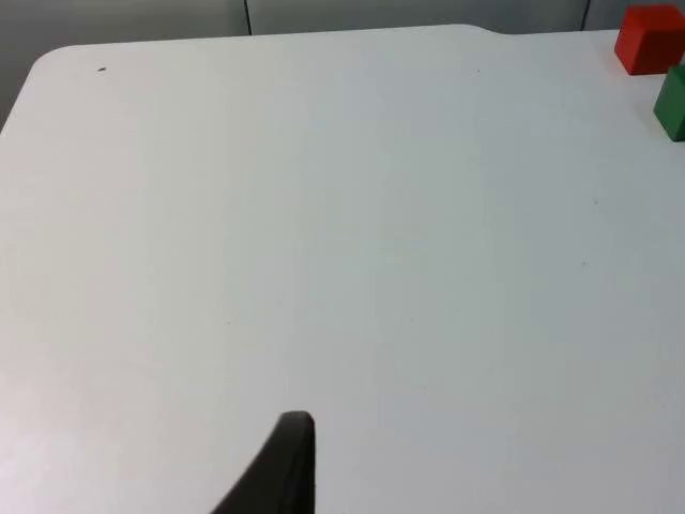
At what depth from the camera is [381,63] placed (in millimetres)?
720

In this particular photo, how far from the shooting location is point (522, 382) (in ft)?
1.487

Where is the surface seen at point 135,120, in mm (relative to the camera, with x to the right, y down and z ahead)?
(-214, -151, 670)

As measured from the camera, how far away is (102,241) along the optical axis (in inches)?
22.03

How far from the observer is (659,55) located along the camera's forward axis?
668mm

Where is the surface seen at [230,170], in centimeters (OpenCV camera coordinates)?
(-10.8, -9.2, 61.4)

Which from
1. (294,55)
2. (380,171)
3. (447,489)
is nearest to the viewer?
(447,489)

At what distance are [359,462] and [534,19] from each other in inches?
24.32

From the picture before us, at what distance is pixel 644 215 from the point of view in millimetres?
552

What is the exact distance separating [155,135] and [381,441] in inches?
15.48

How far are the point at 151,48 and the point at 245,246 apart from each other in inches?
13.55

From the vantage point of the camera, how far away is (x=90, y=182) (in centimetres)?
61.0

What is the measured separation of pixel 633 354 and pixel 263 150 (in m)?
0.369

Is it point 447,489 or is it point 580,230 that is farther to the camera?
point 580,230

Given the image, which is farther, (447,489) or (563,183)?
(563,183)

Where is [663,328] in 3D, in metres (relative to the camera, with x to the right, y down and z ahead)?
(0.228, 0.043, 0.478)

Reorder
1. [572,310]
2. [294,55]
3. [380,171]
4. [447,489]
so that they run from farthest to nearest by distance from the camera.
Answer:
1. [294,55]
2. [380,171]
3. [572,310]
4. [447,489]

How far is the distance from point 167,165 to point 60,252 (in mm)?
129

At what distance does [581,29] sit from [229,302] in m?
0.587

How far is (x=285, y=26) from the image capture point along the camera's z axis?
81.9 centimetres

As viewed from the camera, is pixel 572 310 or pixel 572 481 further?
pixel 572 310

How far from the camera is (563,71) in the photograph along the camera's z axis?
2.280ft

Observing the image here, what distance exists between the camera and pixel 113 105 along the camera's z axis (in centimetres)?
68.9
